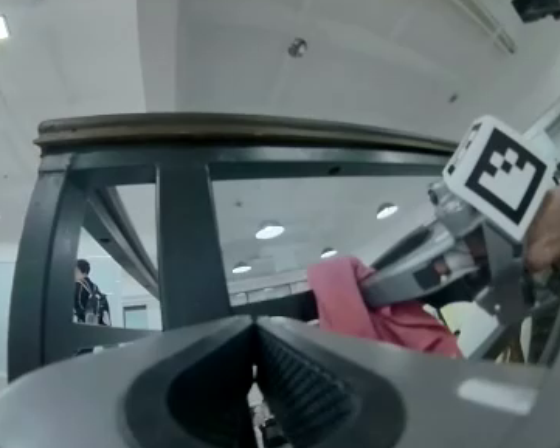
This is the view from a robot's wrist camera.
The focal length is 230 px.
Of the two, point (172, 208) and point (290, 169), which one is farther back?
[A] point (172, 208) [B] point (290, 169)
B

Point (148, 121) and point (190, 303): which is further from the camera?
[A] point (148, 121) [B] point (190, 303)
A

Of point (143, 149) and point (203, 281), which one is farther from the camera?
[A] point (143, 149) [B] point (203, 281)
A

